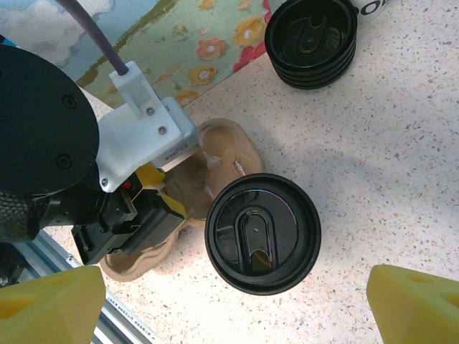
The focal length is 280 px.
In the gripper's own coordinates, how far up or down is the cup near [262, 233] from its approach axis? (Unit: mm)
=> down: 52
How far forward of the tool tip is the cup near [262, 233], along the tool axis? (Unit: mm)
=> 91
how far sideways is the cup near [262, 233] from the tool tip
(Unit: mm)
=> right: 21
